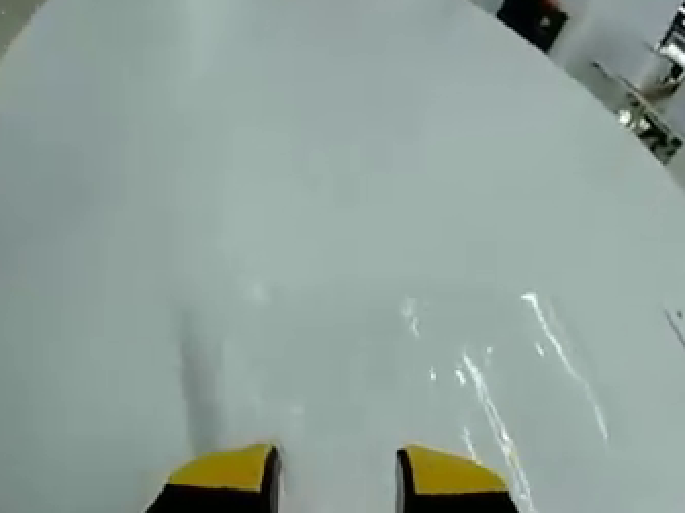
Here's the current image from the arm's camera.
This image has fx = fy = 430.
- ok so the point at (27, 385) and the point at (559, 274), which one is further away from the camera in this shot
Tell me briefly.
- Probably the point at (559, 274).
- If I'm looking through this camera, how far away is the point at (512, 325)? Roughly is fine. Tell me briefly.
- Somewhere near 25 cm.
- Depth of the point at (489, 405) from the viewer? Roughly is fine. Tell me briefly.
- Somewhere near 21 cm.
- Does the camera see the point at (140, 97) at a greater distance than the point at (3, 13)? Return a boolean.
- false
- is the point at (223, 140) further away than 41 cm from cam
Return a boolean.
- false
